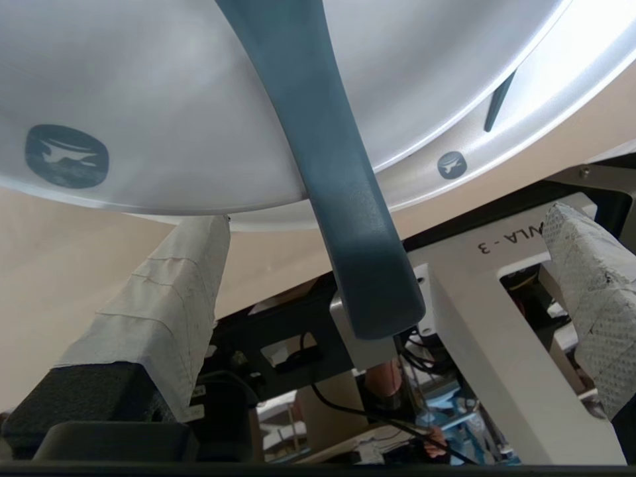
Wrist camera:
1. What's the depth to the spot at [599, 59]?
Approximately 0.149 m
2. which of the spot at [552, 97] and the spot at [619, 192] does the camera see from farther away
The spot at [619, 192]
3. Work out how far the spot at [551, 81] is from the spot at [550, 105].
Approximately 0.008 m
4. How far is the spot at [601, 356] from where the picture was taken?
Approximately 0.102 m
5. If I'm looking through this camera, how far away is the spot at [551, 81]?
Approximately 0.155 m
